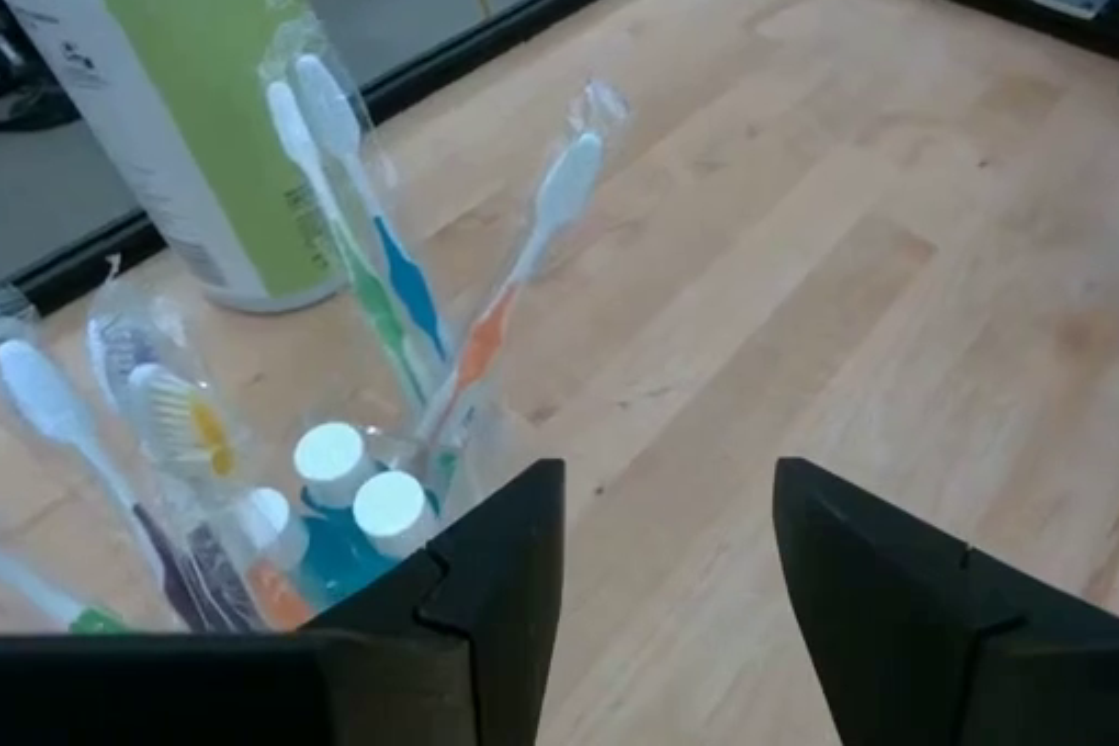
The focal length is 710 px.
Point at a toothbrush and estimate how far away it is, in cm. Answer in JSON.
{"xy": [334, 123], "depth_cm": 22.8}
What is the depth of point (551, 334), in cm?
38.5
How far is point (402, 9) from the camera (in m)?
2.225
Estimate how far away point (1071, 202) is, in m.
0.445
